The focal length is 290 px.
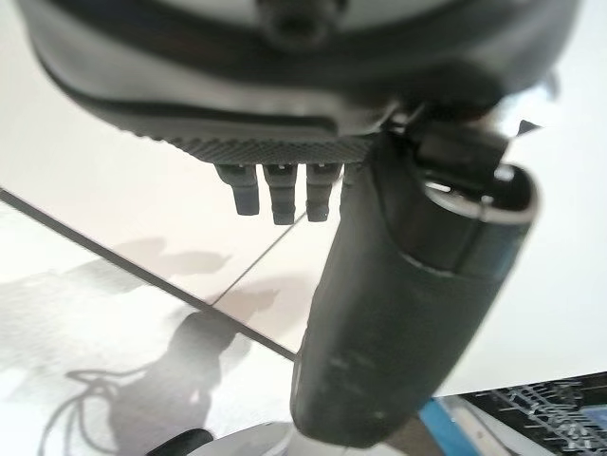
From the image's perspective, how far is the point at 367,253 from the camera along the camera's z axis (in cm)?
5.5

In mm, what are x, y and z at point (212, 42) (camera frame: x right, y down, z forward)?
(-17, -32, 47)

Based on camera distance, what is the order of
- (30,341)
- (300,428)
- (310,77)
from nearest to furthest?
(310,77)
(300,428)
(30,341)

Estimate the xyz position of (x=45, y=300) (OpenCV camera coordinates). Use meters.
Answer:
(-0.462, 0.102, 0.489)

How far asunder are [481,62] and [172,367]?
0.663m

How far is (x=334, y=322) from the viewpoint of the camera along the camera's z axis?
0.066 metres

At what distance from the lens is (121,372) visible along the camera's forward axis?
0.518 m

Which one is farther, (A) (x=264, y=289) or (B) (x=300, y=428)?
(A) (x=264, y=289)

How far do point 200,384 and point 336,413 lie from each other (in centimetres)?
60.9

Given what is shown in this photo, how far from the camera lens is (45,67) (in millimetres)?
57

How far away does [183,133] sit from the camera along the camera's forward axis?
6.7 cm

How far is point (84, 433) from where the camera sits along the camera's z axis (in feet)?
1.540

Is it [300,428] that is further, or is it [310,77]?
[300,428]

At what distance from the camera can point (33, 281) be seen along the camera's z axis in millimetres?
487

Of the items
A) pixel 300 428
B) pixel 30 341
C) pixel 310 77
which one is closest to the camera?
pixel 310 77

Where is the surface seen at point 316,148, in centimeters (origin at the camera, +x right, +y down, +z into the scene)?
(-0.1, -2.2, 7.0)

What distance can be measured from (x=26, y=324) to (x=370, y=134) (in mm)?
651

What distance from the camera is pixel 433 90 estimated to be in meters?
0.052

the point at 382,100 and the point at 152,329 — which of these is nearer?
the point at 382,100

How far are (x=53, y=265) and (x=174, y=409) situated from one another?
338 millimetres

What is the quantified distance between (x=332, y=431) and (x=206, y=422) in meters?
0.613

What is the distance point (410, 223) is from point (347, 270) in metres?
0.018

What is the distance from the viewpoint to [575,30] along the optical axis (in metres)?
0.161
